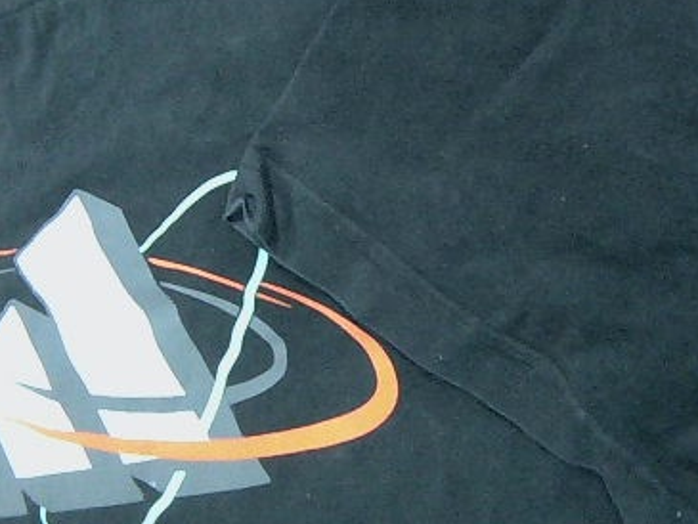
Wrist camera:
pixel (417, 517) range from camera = 26.6 centimetres.
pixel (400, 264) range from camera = 26.6 centimetres.
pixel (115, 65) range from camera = 32.6 centimetres.
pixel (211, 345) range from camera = 30.4 centimetres.
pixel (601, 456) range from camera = 22.8 centimetres.
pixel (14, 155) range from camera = 34.8 centimetres.
